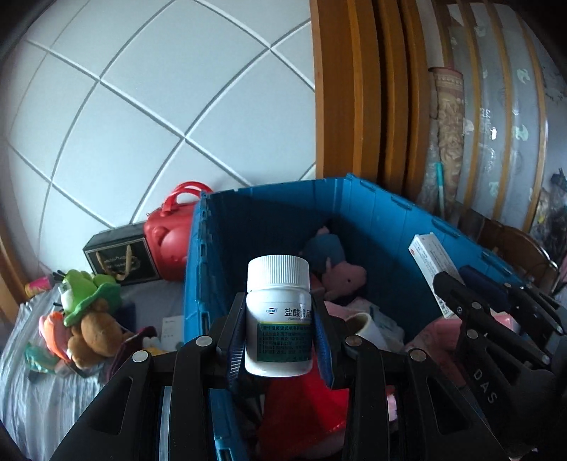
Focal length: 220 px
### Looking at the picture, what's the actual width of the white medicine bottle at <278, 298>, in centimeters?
~3.1 cm

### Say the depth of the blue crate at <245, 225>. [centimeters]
~55.3 cm

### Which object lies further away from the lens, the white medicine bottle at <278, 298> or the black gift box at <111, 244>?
the black gift box

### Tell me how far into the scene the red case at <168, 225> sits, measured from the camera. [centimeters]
~55.2 cm

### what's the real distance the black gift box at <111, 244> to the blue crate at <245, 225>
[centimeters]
~46.6 cm

